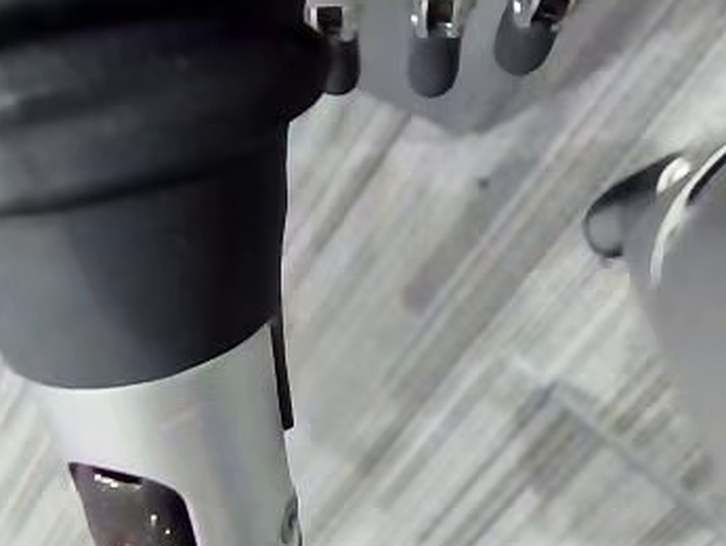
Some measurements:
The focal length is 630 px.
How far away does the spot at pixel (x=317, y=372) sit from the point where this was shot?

approximately 71.2 centimeters

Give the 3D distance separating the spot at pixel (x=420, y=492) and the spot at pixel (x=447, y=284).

approximately 22.1 centimeters

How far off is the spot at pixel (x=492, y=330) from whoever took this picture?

approximately 62.5 centimeters

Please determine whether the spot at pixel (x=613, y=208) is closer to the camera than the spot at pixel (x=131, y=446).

no

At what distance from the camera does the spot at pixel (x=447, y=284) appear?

approximately 63.6 centimeters

